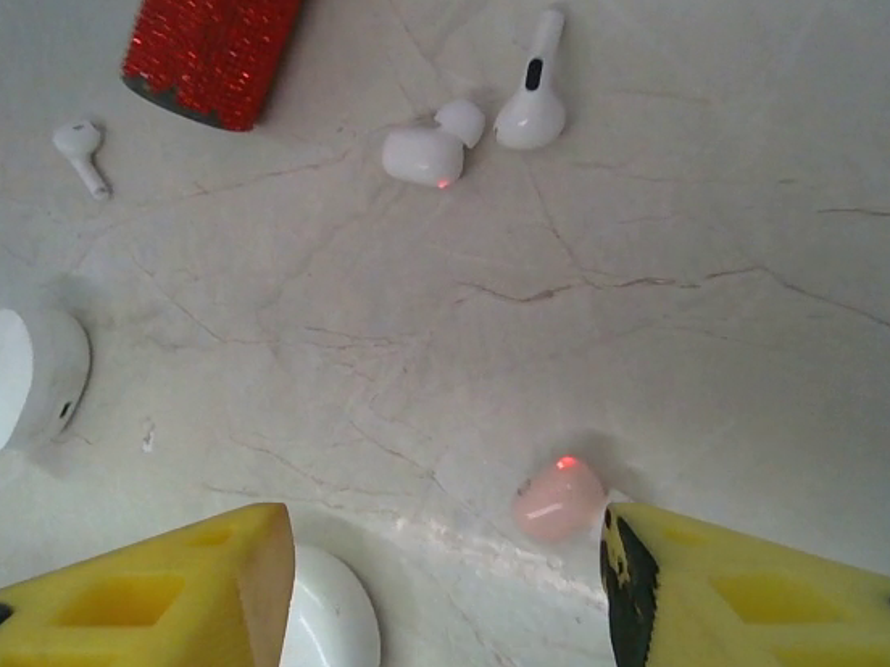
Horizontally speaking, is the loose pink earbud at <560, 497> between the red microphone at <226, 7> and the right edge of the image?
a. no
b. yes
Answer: b.
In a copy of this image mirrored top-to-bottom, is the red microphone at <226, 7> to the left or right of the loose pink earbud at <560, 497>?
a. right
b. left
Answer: b.
